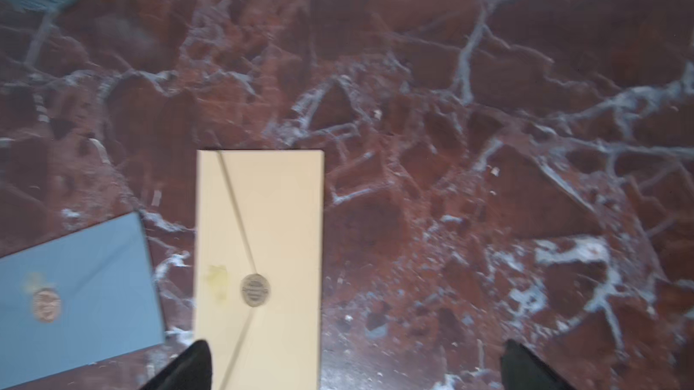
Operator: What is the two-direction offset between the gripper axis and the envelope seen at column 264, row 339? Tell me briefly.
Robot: Shift 7.7 cm left and 12.7 cm down.
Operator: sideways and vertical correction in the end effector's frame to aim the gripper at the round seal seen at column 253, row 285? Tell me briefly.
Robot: You'd move 8.8 cm left and 9.2 cm down.
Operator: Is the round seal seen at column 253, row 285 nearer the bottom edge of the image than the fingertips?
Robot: No.
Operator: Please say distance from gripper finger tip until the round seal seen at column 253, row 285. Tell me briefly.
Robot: Close to 17.8 cm.
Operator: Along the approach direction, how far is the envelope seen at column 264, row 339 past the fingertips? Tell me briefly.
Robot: Close to 10.2 cm.
